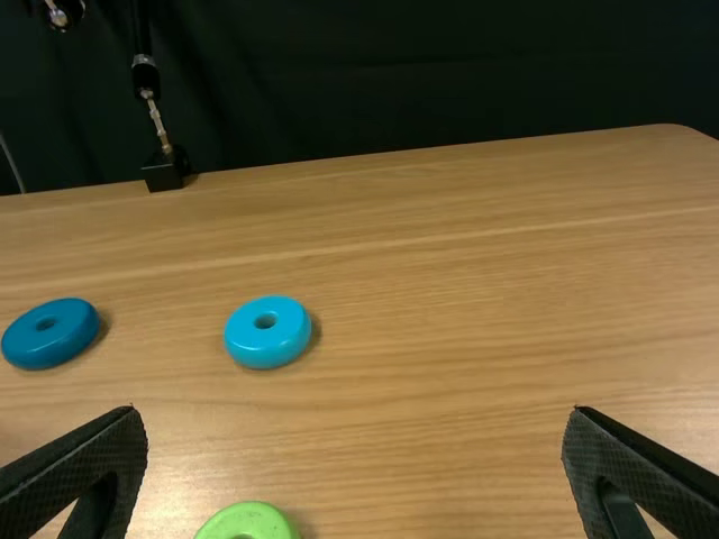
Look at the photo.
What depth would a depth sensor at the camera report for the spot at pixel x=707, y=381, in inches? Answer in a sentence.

By my estimate, the spot at pixel x=707, y=381 is 10.2 in from the camera.

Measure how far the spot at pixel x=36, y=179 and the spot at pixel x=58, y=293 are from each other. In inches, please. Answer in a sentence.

Measured point to point, the spot at pixel x=36, y=179 and the spot at pixel x=58, y=293 are 16.4 in apart.

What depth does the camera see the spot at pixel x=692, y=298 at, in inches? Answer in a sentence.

From the lens, the spot at pixel x=692, y=298 is about 12.5 in away.

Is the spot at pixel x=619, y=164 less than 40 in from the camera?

Yes.

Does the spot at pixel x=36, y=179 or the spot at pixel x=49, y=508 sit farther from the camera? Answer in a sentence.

In terms of distance to the camera, between the spot at pixel x=36, y=179 and the spot at pixel x=49, y=508 the larger belongs to the spot at pixel x=36, y=179.

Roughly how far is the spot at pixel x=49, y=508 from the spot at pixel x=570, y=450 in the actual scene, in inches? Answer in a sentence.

As the crow flies, the spot at pixel x=49, y=508 to the spot at pixel x=570, y=450 is 3.8 in.

